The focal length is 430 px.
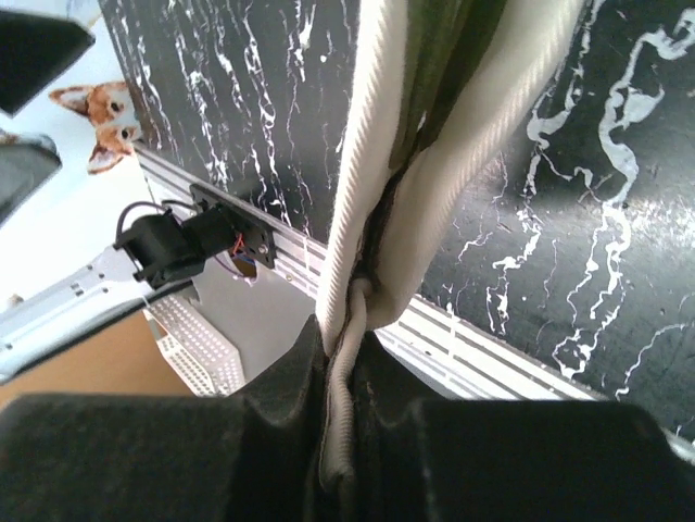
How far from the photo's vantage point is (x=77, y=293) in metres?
0.487

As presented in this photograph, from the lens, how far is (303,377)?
0.086 metres

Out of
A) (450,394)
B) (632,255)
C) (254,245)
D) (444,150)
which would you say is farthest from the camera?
(254,245)

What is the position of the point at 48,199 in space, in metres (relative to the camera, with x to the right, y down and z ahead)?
(-0.511, -0.113, 0.717)

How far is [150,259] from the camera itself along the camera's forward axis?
522mm

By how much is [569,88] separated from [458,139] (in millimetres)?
185

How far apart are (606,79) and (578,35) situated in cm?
2.7

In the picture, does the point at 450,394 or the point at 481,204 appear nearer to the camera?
the point at 481,204

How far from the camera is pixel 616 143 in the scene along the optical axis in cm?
22.7

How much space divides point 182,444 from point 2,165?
0.582ft

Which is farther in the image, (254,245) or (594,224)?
(254,245)

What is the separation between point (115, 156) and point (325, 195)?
53.7cm

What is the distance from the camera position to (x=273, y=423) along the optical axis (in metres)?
0.042

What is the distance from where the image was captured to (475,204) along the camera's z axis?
0.311 meters

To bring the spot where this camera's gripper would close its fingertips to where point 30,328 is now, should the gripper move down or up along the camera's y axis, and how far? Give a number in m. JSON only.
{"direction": "down", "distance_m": 0.050}

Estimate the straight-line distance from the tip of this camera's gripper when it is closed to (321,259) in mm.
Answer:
353

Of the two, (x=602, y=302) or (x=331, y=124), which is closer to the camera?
(x=602, y=302)

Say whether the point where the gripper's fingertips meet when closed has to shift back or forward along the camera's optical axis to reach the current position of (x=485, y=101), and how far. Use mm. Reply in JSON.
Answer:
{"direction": "back", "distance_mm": 62}

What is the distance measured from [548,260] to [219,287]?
0.648 m

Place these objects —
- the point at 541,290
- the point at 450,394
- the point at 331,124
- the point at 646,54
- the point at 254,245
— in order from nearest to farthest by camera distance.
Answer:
the point at 646,54
the point at 541,290
the point at 331,124
the point at 450,394
the point at 254,245

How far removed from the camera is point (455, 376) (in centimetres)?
42.2

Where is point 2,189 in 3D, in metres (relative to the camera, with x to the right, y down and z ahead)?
(-0.134, -0.030, 0.164)

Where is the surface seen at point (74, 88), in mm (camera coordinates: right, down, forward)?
(-445, -288, 684)

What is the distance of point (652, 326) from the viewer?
0.851 ft

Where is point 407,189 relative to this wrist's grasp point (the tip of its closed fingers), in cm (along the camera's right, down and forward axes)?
(1.6, -3.7, -4.9)

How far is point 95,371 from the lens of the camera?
3.523 ft
